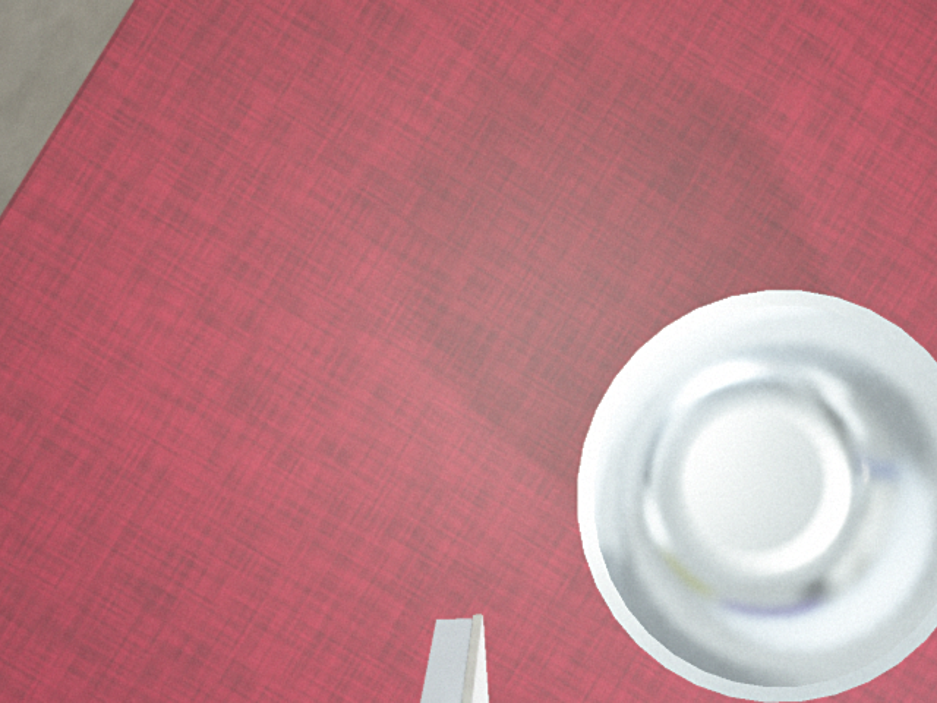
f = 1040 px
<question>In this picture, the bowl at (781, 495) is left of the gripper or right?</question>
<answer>right</answer>
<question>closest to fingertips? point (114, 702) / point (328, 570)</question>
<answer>point (328, 570)</answer>
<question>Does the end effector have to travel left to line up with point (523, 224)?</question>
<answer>yes</answer>
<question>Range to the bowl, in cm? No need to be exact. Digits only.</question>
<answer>23</answer>
